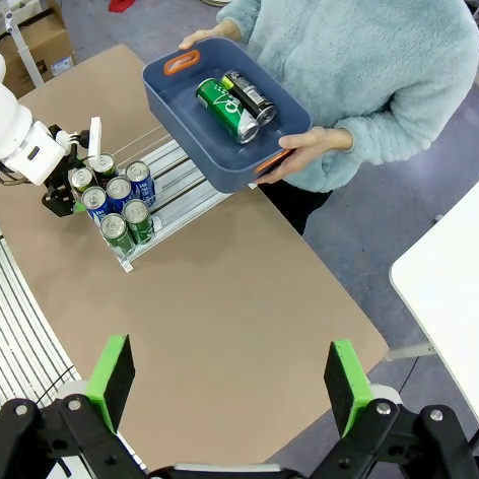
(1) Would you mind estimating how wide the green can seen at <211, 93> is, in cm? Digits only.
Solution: 5.0
